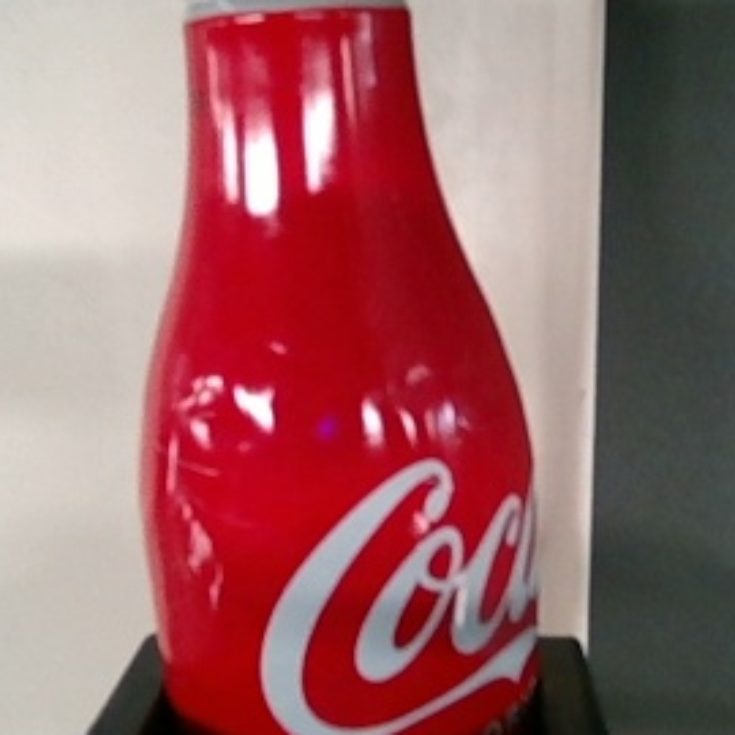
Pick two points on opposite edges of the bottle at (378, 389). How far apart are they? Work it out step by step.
Physical size: about 4.2 cm
Opposite edges: (147, 398), (514, 385)
Size in pixels = sqrt((514 - 147)^2 + (398 - 385)^2) = 367 px
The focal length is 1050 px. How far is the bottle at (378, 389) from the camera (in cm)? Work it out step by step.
Depth = focal length * physical size / size in pixels = 1050 * 4.2 / 367 = 12.0 cm
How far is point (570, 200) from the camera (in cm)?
20.2
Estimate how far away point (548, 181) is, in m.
0.202
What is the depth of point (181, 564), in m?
0.117
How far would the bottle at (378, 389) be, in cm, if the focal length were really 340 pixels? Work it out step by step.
Depth = focal length * physical size / size in pixels = 340 * 4.2 / 367 = 3.9 cm
